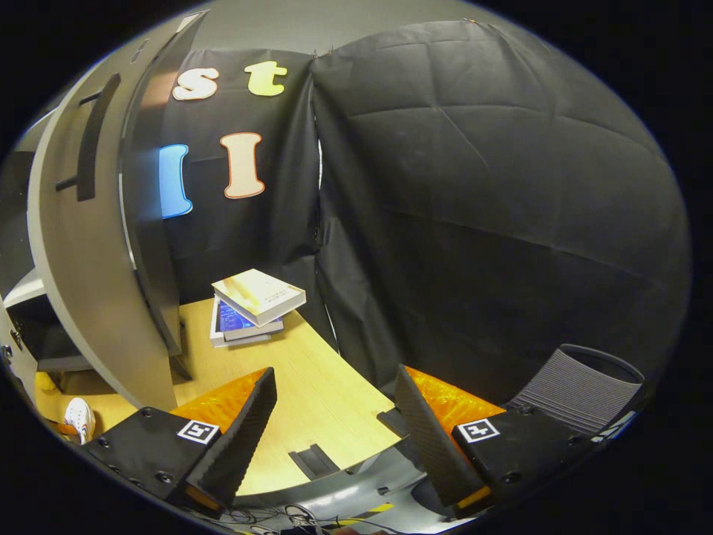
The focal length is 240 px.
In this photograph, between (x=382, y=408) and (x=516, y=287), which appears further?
(x=516, y=287)

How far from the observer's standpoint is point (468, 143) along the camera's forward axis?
1.518 feet

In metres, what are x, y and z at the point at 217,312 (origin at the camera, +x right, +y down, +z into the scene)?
(-0.406, 0.150, 0.603)

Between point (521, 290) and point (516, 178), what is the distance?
0.966 feet

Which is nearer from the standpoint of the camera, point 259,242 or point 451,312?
point 451,312

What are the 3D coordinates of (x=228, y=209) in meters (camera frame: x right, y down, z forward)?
(-0.457, -0.241, 0.745)

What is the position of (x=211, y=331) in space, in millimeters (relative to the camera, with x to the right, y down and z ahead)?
(-381, 193, 522)

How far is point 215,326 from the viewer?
0.54 m

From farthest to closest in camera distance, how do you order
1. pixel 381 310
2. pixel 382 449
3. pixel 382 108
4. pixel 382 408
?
pixel 381 310, pixel 382 108, pixel 382 408, pixel 382 449

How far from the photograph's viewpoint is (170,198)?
0.55 m

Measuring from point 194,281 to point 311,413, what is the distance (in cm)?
65.0

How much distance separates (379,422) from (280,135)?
1116 mm

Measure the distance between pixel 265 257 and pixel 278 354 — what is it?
0.52 m

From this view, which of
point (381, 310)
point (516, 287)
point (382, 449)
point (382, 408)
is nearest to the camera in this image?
point (382, 449)

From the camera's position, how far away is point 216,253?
750 mm

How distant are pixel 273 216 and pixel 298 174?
223 mm

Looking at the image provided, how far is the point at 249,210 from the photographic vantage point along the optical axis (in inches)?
32.02

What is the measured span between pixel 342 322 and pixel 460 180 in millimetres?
725

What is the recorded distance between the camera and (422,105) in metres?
0.50

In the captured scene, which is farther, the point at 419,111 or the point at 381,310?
the point at 381,310

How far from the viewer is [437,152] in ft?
1.73

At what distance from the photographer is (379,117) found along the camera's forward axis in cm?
60.3

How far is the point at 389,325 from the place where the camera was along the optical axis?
84.6 cm
